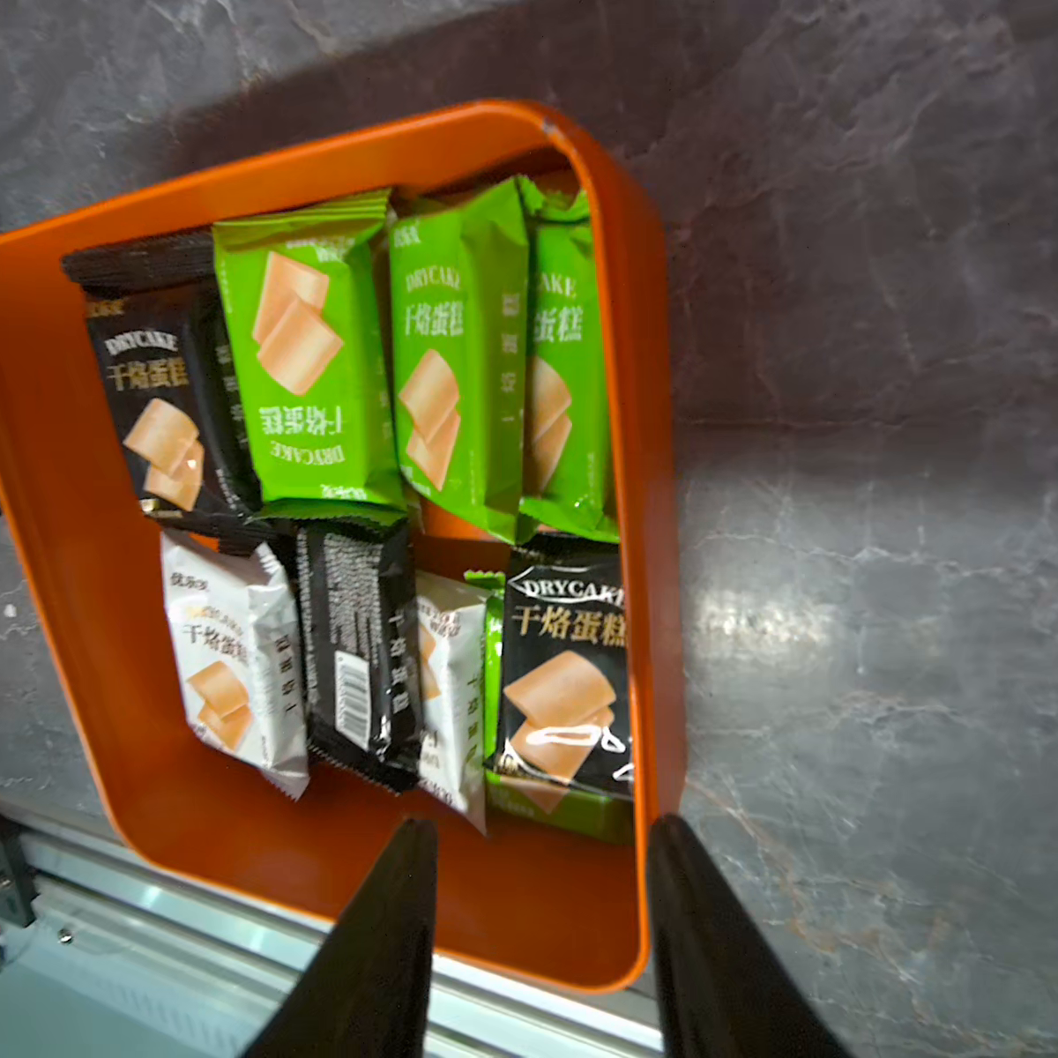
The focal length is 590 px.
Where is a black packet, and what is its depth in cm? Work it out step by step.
Position in the image: (353, 563)
Edges: (353, 524), (364, 777)
Apparent span = √((364 - 353)² + (777 - 524)²) = 253 px
Actual span ≈ 7.3 cm
Distance from the camera = focal length · actual span / apparent span = 590 · 7.3 / 253 = 17.0 cm
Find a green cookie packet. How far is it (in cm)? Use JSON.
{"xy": [570, 450], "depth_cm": 14.4}
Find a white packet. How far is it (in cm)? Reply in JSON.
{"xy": [229, 600], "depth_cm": 18.8}
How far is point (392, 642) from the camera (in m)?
0.170
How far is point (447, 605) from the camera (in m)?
0.173
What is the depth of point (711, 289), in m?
0.148
